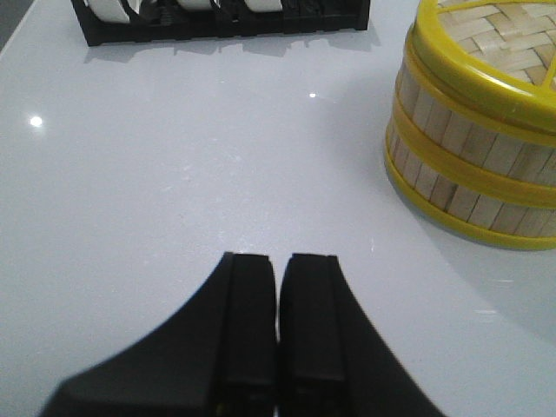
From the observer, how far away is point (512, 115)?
282 mm

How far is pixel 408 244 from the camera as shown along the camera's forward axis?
0.372 m

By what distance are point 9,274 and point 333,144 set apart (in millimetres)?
325

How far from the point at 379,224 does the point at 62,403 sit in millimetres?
348

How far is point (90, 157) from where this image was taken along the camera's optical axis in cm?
45.0

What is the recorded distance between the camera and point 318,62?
1.875 ft

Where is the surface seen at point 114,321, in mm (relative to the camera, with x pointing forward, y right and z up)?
(329, -126, -102)

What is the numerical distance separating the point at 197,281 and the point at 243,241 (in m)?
0.054

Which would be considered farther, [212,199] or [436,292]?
[212,199]

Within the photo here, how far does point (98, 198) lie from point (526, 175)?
1.201 feet

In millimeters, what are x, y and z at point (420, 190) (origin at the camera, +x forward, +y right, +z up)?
(386, 127, -1)

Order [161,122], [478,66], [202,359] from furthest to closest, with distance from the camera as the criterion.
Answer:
[161,122] → [478,66] → [202,359]

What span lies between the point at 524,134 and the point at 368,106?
23.3cm

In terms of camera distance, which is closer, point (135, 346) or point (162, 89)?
point (135, 346)

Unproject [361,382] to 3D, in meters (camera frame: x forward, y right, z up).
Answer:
(0.072, 0.014, -0.032)

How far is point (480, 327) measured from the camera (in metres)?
0.320

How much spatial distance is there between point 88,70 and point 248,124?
24.9cm

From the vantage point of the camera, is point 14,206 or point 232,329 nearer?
point 232,329

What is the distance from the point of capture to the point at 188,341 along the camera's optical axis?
0.250 feet

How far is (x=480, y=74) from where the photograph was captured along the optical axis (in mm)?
288

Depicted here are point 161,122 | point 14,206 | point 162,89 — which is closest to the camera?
point 14,206

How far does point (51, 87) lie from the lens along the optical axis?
0.546m

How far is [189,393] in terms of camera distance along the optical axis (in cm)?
6.5
